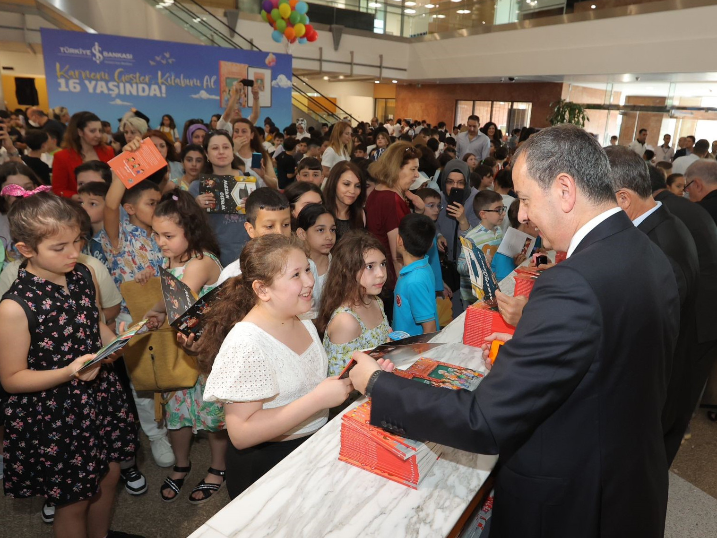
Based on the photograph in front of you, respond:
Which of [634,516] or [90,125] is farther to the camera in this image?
[90,125]

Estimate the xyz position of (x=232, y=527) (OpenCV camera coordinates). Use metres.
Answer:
(-0.31, 0.64, 1.23)

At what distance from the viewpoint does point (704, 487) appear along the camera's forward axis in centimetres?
301

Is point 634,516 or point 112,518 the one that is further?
point 112,518

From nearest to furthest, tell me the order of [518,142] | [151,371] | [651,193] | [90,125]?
1. [651,193]
2. [151,371]
3. [90,125]
4. [518,142]

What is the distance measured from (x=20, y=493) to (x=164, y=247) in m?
1.23

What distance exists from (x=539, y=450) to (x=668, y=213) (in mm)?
1488

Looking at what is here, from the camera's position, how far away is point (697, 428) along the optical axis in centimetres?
363

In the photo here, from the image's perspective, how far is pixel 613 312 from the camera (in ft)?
3.63

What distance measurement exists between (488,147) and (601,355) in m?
8.76

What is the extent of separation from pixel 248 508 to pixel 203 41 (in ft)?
44.3

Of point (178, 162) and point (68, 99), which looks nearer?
point (178, 162)

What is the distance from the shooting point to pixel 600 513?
1.27 metres

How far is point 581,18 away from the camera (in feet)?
38.1

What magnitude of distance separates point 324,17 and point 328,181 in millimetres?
13689

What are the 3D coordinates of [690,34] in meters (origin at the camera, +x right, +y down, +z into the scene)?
(6.81, -4.81, 9.64)

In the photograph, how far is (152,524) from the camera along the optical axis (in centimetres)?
260

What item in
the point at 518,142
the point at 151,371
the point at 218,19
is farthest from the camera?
the point at 218,19

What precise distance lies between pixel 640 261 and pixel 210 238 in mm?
2203

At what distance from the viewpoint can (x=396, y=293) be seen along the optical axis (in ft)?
9.14

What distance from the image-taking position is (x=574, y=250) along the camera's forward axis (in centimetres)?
124

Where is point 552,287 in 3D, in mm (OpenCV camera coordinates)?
(457, 44, 1129)

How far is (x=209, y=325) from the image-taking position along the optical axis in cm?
201
